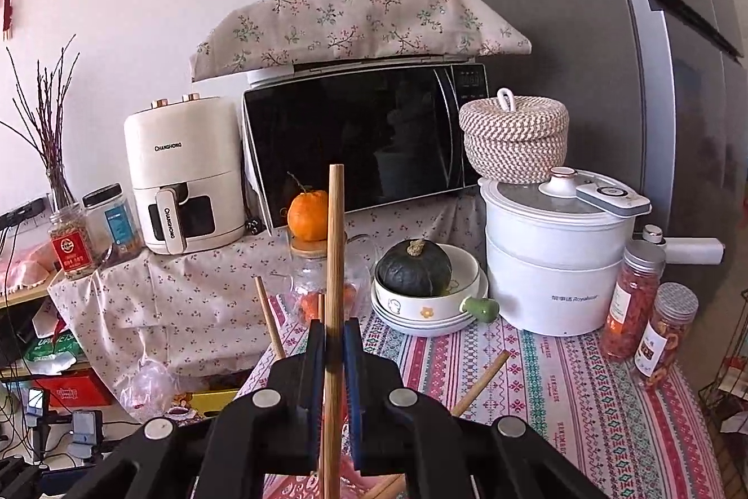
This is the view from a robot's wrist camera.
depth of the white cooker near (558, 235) 325 mm
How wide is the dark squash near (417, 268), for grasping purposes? 104 mm
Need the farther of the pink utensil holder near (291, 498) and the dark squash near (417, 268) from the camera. the dark squash
